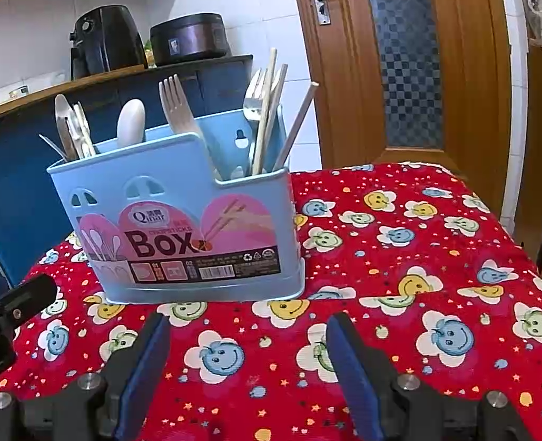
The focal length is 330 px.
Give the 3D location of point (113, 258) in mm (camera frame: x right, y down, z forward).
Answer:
(-130, 31, 245)

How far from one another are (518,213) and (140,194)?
1.381 m

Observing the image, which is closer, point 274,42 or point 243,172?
point 243,172

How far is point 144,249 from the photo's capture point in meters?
0.234

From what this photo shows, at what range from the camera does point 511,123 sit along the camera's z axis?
1022 mm

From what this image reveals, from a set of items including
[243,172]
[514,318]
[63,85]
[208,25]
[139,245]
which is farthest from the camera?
[208,25]

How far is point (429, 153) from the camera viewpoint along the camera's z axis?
125.1cm

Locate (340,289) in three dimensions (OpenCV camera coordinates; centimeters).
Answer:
(5.6, 5.4, 25.1)

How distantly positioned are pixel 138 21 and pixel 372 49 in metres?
1.143

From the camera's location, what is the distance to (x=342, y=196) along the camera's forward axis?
1.270 ft

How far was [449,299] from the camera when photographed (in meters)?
0.194

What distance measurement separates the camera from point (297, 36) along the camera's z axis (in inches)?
48.51

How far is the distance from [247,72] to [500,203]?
4.261ft

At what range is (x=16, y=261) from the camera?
0.514m

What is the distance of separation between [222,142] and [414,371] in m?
0.215

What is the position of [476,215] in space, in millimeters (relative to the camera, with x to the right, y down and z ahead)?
(224, -8, 299)

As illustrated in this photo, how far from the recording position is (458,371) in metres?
0.150

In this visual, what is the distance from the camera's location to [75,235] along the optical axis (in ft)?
1.409

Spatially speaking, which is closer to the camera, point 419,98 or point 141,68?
point 141,68

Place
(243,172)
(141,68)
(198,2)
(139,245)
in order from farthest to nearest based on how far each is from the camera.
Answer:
(198,2) → (141,68) → (243,172) → (139,245)

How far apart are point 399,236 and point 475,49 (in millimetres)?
1177

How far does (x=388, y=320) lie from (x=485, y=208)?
0.223m

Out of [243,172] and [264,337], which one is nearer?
[264,337]
